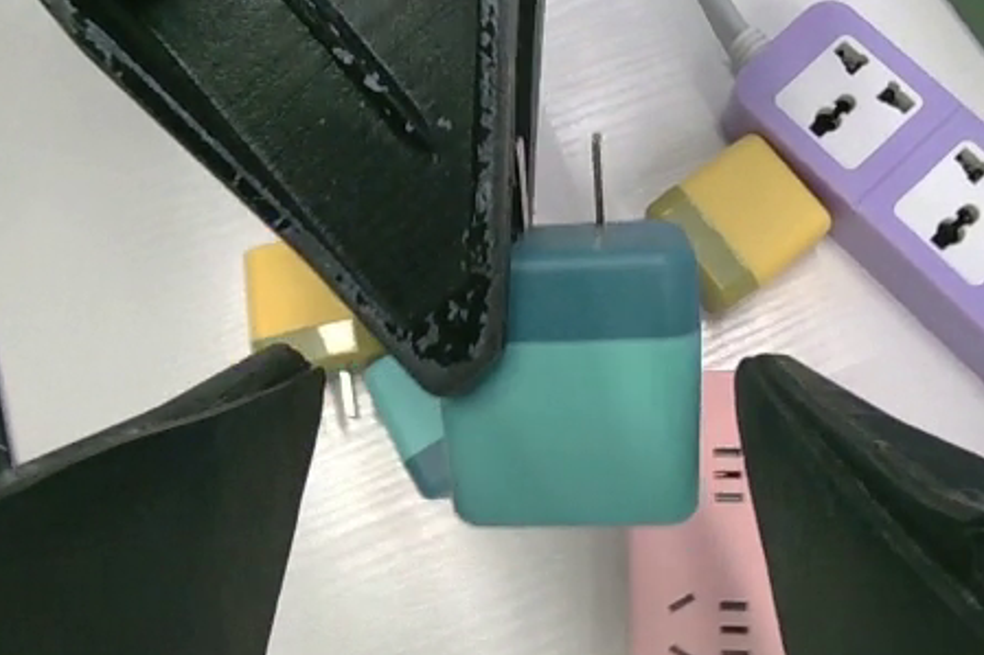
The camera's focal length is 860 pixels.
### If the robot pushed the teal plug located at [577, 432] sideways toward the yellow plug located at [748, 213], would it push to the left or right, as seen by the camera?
right

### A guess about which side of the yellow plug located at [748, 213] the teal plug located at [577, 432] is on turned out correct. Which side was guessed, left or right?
left

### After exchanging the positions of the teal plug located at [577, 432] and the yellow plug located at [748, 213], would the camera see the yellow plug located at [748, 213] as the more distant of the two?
no

